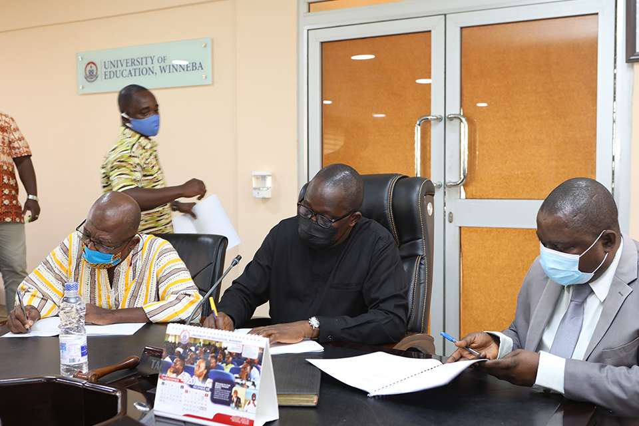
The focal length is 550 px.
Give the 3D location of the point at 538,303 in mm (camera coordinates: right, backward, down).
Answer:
(575, -1450, 236)

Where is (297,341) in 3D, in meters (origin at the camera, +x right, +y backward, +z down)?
(-0.06, -1.52, 0.35)

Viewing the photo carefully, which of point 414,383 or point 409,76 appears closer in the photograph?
point 414,383

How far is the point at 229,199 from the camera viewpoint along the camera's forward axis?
4.02 m

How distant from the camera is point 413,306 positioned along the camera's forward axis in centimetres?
200

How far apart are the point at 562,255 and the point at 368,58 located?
2.54m

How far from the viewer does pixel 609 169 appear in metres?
3.07

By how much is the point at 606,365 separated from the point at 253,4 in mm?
3310

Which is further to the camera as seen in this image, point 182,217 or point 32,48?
point 32,48

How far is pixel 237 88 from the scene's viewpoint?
3881 mm

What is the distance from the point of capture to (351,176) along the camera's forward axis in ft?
6.17

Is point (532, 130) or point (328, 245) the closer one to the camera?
point (328, 245)

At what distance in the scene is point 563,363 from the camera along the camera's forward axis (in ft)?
3.80

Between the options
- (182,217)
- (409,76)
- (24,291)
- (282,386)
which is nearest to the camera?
(282,386)

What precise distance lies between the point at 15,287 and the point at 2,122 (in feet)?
3.37

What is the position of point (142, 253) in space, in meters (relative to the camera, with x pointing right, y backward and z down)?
(-0.62, -1.94, 0.14)

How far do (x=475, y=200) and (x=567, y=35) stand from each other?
3.47 feet

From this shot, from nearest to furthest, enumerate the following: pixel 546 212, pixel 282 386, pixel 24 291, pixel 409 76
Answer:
pixel 282 386, pixel 546 212, pixel 24 291, pixel 409 76

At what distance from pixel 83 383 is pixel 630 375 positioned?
1.09 metres

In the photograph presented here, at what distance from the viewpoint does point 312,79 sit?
12.2 feet

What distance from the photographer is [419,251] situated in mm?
2059

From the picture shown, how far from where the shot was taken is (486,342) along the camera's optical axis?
1379mm

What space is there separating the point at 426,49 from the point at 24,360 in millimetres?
2854
